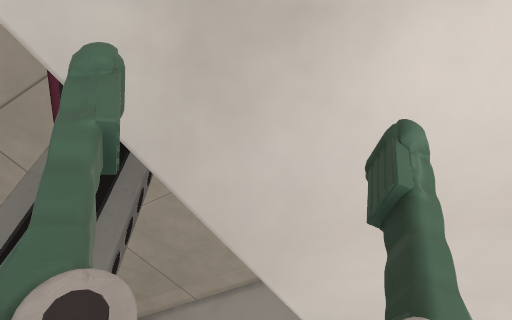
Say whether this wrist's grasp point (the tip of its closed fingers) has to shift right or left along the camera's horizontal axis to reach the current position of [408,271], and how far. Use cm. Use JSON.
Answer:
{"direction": "right", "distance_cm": 3.8}

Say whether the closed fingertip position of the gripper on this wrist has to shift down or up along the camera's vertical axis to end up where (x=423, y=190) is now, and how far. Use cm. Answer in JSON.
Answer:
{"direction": "down", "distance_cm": 2.8}

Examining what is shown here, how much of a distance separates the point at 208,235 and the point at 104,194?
0.97 metres

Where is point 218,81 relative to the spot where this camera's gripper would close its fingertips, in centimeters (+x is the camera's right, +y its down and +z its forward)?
(-2.6, -3.5, 9.2)

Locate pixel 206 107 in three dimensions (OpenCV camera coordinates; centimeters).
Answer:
(-3.5, -3.7, 24.0)

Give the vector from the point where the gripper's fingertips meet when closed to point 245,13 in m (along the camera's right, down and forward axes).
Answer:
(-0.007, -0.068, 0.065)

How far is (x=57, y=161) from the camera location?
78 mm

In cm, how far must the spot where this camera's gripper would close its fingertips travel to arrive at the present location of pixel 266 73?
9.7

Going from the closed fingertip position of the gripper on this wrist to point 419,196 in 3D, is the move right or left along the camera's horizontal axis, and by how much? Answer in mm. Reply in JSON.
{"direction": "right", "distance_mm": 50}

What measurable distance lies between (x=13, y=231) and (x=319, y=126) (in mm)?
528

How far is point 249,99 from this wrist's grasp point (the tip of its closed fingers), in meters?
0.10

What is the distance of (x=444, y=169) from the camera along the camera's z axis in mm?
275

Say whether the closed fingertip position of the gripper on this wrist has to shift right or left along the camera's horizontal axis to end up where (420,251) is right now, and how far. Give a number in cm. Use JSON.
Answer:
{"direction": "right", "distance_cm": 4.2}

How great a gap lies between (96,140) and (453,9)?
208 mm

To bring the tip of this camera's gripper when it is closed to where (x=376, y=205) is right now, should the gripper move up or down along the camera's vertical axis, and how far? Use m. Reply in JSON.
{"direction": "down", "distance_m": 0.034}

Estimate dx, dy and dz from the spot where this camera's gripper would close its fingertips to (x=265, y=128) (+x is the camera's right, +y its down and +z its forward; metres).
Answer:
(0.006, -0.005, 0.116)

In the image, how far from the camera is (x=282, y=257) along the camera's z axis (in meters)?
0.35

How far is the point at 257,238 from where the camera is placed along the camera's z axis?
0.33 metres

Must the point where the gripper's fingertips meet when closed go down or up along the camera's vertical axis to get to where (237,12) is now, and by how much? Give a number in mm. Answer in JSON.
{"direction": "up", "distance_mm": 69}

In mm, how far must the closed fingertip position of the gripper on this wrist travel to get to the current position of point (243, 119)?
112
